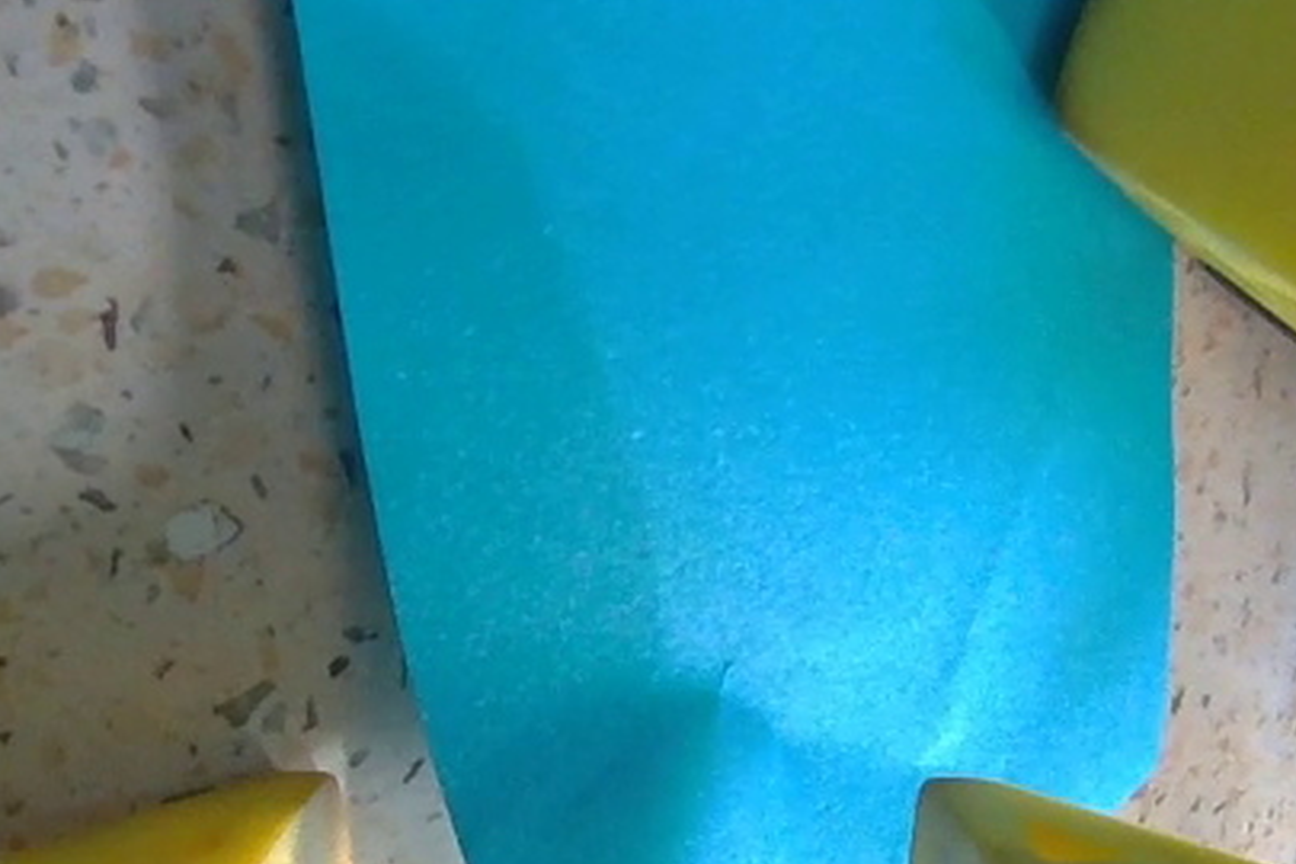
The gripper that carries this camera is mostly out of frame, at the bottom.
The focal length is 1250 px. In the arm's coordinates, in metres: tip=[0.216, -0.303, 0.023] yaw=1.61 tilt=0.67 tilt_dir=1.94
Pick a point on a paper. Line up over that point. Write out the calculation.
Paper: at (760, 337)
Where the gripper would land: (557, 786)
Error right in the picture: about 0.021 m
Error up in the picture: about 0.034 m
Picture right, in the arm's axes = (cos(yaw), sin(yaw)) = (cos(1.61), sin(1.61)) = (-0.039, 0.999)
Picture up, in the arm's axes = (-sin(yaw), cos(yaw)) = (-0.999, -0.039)
Move = error right * picture right + error up * picture up = 0.021 * (-0.039, 0.999) + 0.034 * (-0.999, -0.039) = (-0.035, 0.020) m
Target = tip + move = (0.216, -0.303) + (-0.035, 0.020) = (0.181, -0.283) m
Length of the move = sqrt((-0.035)^2 + 0.020^2) = 0.040 m
Already lined up (within 0.02 m)? 0.040 >= 0.02, so no
